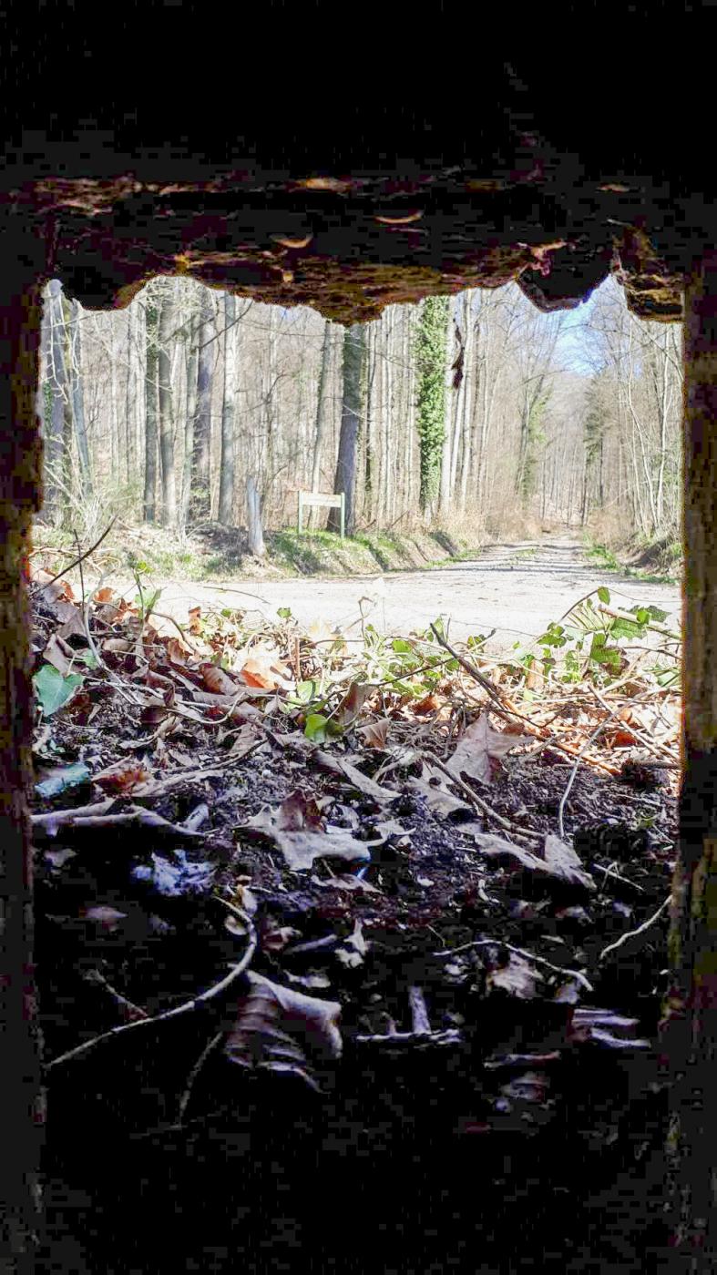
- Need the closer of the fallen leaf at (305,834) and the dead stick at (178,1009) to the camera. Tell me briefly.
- That would be the dead stick.
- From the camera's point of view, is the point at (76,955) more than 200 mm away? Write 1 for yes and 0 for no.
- 1
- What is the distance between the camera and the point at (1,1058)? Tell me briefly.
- It's about 530 mm away.
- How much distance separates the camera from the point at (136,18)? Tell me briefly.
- The depth is 496 mm.
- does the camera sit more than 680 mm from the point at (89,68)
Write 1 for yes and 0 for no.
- 0
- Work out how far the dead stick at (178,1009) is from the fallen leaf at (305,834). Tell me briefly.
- Somewhere around 156 mm.
